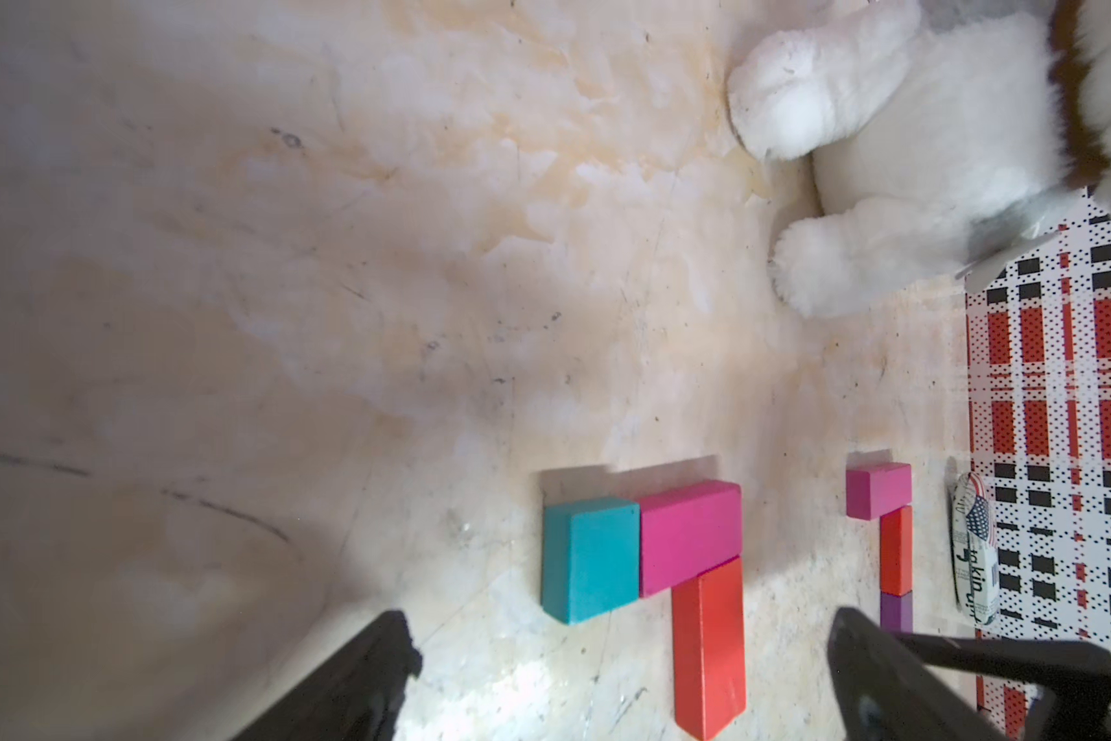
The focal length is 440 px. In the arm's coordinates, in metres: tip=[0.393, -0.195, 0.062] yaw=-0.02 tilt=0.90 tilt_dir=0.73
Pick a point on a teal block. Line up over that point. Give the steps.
Teal block: pixel (590, 560)
Going straight down, the gripper lands at: (509, 579)
Error right in the picture ~ 0.020 m
Error up in the picture ~ 0.004 m
Picture right, in the arm's axes = (cos(yaw), sin(yaw)) = (cos(-0.02), sin(-0.02)) = (1.000, -0.020)
Picture up, in the arm's axes = (-sin(yaw), cos(yaw)) = (0.020, 1.000)
Move = error right * picture right + error up * picture up = 0.020 * (1.000, -0.020) + 0.004 * (0.020, 1.000) = (0.020, 0.004) m
Target = tip + move = (0.393, -0.195) + (0.020, 0.004) = (0.413, -0.191) m
Length of the move = sqrt(0.020**2 + 0.004**2) = 0.02040 m
Lined up before moving (within 0.02 m)? 0.02040 >= 0.02, so no
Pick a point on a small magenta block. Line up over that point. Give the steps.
Small magenta block: pixel (879, 485)
Going straight down, the gripper lands at: (509, 579)
Error right in the picture ~ 0.267 m
Error up in the picture ~ 0.006 m
Picture right, in the arm's axes = (cos(yaw), sin(yaw)) = (cos(-0.02), sin(-0.02)) = (1.000, -0.020)
Picture up, in the arm's axes = (-sin(yaw), cos(yaw)) = (0.020, 1.000)
Move = error right * picture right + error up * picture up = 0.267 * (1.000, -0.020) + 0.006 * (0.020, 1.000) = (0.267, 0.001) m
Target = tip + move = (0.393, -0.195) + (0.267, 0.001) = (0.660, -0.194) m
Length of the move = sqrt(0.267**2 + 0.001**2) = 0.267 m
Lined up before moving (within 0.02 m)? 0.267 >= 0.02, so no
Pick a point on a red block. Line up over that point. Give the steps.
Red block: pixel (707, 601)
Going straight down, the gripper lands at: (509, 579)
Error right in the picture ~ 0.078 m
Error up in the picture ~ -0.021 m
Picture right, in the arm's axes = (cos(yaw), sin(yaw)) = (cos(-0.02), sin(-0.02)) = (1.000, -0.020)
Picture up, in the arm's axes = (-sin(yaw), cos(yaw)) = (0.020, 1.000)
Move = error right * picture right + error up * picture up = 0.078 * (1.000, -0.020) + (-0.021) * (0.020, 1.000) = (0.078, -0.023) m
Target = tip + move = (0.393, -0.195) + (0.078, -0.023) = (0.471, -0.218) m
Length of the move = sqrt(0.078**2 + (-0.023)**2) = 0.081 m
Lined up before moving (within 0.02 m)? 0.081 >= 0.02, so no
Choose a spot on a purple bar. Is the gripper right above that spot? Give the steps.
Purple bar: pixel (897, 604)
Going straight down, the gripper lands at: (509, 579)
Error right in the picture ~ 0.314 m
Error up in the picture ~ -0.079 m
Picture right, in the arm's axes = (cos(yaw), sin(yaw)) = (cos(-0.02), sin(-0.02)) = (1.000, -0.020)
Picture up, in the arm's axes = (-sin(yaw), cos(yaw)) = (0.020, 1.000)
Move = error right * picture right + error up * picture up = 0.314 * (1.000, -0.020) + (-0.079) * (0.020, 1.000) = (0.312, -0.085) m
Target = tip + move = (0.393, -0.195) + (0.312, -0.085) = (0.705, -0.280) m
Length of the move = sqrt(0.312**2 + (-0.085)**2) = 0.323 m
Lined up (within 0.02 m)? 0.323 >= 0.02, so no
